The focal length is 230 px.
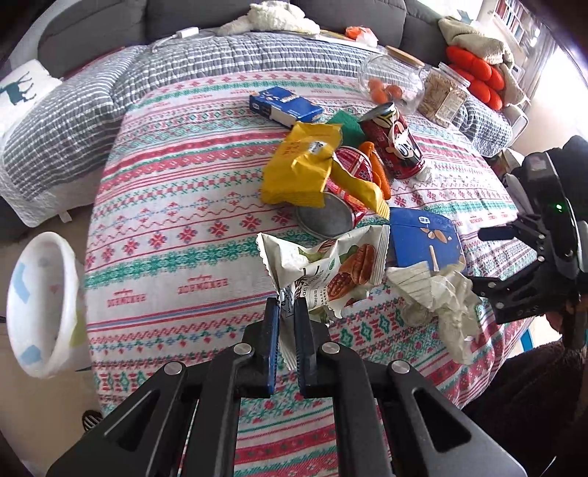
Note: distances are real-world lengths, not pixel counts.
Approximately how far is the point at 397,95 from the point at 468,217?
27.5 centimetres

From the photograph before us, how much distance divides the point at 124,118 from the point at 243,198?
29.5 centimetres

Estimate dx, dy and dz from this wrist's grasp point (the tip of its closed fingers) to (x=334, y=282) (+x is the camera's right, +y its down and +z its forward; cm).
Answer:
(2.8, -1.4, 0.0)

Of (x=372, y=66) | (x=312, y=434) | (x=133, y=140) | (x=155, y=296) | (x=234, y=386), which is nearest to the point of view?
(x=234, y=386)

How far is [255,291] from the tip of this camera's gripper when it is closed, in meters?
0.045

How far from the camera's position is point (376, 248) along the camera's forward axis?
0.429 feet

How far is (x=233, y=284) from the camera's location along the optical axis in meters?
0.169

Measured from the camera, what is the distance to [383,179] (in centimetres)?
22.1

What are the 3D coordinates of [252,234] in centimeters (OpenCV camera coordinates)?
(-3.0, -1.1, 19.3)

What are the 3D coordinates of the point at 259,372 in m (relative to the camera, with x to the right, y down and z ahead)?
(-0.010, 0.042, 0.067)

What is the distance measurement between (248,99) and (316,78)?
16.7 cm

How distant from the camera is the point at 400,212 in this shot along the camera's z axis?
8.20 inches

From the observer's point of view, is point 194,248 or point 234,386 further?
point 194,248

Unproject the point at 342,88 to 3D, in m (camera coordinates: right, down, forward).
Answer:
(0.111, -0.319, 0.363)

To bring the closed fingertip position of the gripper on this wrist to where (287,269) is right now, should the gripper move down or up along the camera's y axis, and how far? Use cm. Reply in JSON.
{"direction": "up", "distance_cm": 2.4}

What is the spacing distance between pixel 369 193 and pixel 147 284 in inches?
7.45

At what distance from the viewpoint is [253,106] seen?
27.9cm

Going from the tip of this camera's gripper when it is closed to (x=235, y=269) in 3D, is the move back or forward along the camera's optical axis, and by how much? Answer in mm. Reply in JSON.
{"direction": "forward", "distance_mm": 44}

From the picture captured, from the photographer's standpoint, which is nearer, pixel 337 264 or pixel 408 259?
pixel 337 264

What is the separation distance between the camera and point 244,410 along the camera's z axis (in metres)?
0.125

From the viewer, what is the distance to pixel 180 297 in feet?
0.518

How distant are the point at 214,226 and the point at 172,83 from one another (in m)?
0.350

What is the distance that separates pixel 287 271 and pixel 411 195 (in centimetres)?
21.9

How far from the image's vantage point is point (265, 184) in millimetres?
192

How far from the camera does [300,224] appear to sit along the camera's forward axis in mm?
202

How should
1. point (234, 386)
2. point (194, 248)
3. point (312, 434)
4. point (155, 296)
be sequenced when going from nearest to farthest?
point (234, 386) < point (312, 434) < point (155, 296) < point (194, 248)

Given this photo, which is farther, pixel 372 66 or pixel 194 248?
pixel 372 66
